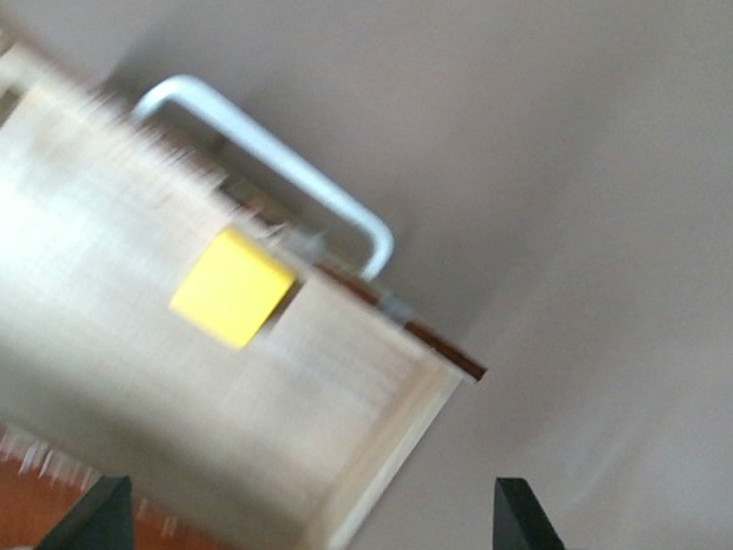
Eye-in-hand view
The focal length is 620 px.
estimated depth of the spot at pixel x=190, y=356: 39 centimetres
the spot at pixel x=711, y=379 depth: 60 centimetres
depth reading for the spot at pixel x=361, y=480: 39 centimetres
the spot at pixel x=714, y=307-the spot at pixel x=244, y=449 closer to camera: the spot at pixel x=244, y=449
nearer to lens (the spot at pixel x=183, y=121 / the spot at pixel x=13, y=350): the spot at pixel x=13, y=350
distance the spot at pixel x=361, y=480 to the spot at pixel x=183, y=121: 30 centimetres
